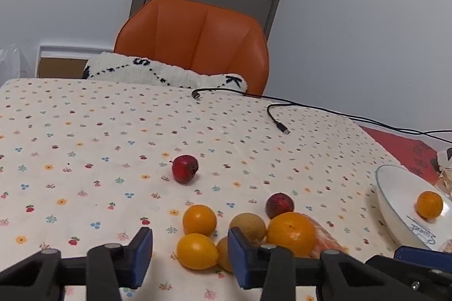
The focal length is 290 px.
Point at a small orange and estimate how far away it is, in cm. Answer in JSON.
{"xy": [196, 250], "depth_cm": 17.8}
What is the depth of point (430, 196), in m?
0.29
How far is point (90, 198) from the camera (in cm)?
21.8
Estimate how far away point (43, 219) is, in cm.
18.6
